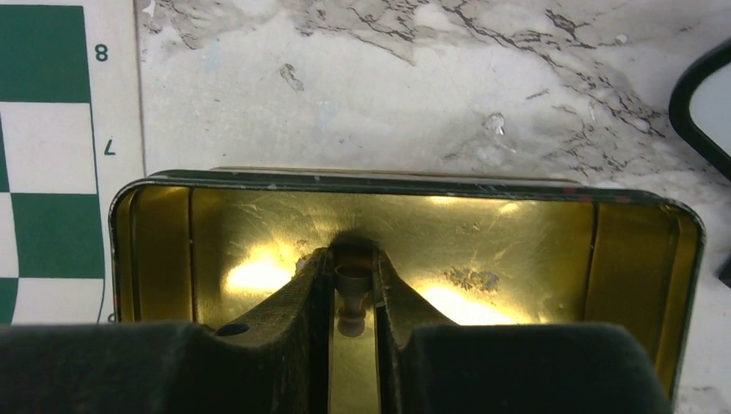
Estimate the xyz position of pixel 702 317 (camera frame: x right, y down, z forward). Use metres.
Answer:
(0.151, 0.049, 0.166)

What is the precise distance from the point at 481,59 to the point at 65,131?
0.566 feet

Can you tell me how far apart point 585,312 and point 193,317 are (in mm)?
168

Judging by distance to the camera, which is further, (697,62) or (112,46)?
(112,46)

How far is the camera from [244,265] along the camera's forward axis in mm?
158

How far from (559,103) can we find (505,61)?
0.093 feet

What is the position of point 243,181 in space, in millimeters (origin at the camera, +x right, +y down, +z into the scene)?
(-36, -8, 108)

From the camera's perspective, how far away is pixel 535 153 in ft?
0.509

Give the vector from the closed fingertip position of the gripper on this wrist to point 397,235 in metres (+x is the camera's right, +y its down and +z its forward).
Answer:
(0.018, -0.008, 0.008)

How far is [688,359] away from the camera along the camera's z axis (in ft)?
0.555

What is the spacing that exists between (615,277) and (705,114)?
6.4 cm

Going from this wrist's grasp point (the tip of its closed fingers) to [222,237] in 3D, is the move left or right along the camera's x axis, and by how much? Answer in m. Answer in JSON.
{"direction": "left", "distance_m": 0.055}

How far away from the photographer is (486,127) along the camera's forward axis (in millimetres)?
154

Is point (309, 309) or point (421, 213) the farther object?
point (421, 213)

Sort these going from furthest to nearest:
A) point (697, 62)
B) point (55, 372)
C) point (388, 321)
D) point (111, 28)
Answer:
1. point (111, 28)
2. point (697, 62)
3. point (388, 321)
4. point (55, 372)

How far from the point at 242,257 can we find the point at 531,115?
0.439 feet

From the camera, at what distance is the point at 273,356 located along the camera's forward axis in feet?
0.157

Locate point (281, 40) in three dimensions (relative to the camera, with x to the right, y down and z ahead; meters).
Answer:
(-0.034, -0.067, 0.148)

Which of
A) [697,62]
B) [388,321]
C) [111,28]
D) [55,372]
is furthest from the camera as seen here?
[111,28]

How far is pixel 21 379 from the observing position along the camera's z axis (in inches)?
1.24

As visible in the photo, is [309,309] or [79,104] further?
[79,104]

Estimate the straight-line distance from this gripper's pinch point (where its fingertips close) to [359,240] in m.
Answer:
0.010

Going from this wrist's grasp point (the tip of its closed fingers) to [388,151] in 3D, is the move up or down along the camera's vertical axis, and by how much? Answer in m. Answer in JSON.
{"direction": "up", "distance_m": 0.043}

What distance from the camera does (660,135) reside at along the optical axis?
0.154 metres

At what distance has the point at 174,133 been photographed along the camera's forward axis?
0.503 feet

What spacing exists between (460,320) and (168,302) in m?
0.117

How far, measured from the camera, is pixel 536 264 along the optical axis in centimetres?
15.9
